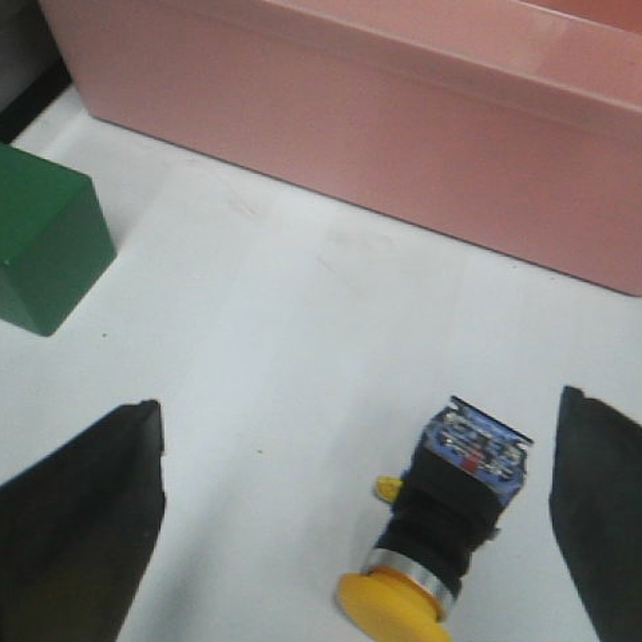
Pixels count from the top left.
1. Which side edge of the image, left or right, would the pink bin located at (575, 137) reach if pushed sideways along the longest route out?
left
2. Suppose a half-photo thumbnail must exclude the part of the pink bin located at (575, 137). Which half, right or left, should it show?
left
